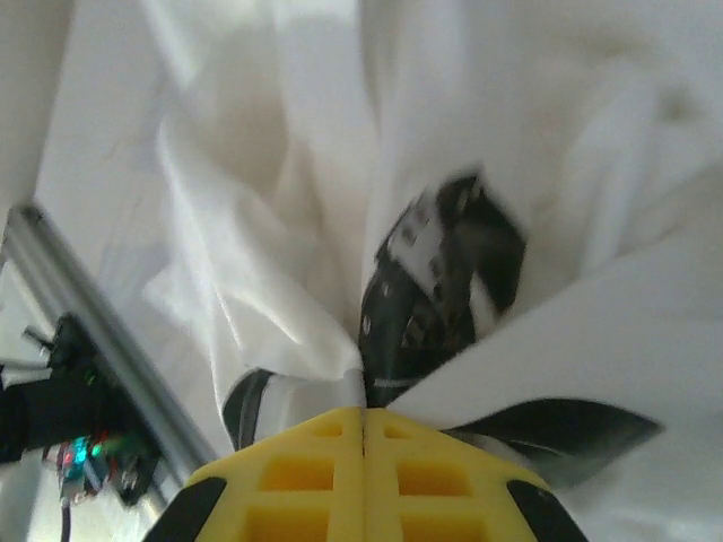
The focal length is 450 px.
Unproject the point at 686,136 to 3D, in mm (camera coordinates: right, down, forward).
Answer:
(114, -47, 154)

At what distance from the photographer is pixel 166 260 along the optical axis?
1.118 ft

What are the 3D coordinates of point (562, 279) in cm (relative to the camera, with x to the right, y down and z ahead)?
(8.0, 0.3, 17.4)

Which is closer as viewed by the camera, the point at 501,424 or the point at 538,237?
the point at 501,424

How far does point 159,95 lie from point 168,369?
0.706ft

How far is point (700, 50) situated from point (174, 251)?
0.32m

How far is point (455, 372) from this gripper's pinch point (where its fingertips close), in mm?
25

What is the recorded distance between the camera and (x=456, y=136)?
0.19 m

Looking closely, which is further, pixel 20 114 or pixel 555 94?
pixel 20 114

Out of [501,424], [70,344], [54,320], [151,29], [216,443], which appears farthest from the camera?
[54,320]

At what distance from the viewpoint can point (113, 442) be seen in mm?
379

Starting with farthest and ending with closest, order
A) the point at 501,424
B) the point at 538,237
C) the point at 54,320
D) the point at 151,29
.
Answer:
1. the point at 54,320
2. the point at 151,29
3. the point at 538,237
4. the point at 501,424

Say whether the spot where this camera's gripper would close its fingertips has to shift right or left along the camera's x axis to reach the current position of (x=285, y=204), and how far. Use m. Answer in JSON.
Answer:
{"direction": "left", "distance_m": 0.044}

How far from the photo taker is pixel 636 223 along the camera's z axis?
16.2 centimetres

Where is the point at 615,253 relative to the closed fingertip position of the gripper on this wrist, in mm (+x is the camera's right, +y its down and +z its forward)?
(94, -40, 70)

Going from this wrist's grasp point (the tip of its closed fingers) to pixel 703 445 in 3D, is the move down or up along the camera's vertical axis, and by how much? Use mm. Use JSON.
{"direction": "down", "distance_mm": 24}

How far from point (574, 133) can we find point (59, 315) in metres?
0.51

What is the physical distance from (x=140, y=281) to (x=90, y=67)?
0.23 m

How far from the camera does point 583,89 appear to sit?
0.576 ft

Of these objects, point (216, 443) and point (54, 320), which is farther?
point (54, 320)

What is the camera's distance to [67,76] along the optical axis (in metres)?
0.45

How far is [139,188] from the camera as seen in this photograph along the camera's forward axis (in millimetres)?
366

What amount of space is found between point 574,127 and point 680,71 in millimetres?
37

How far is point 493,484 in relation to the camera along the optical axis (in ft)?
0.20

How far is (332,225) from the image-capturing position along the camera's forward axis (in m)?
0.25

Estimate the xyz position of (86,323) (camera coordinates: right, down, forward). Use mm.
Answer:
(-264, 51, 426)

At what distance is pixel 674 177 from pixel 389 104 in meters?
0.13
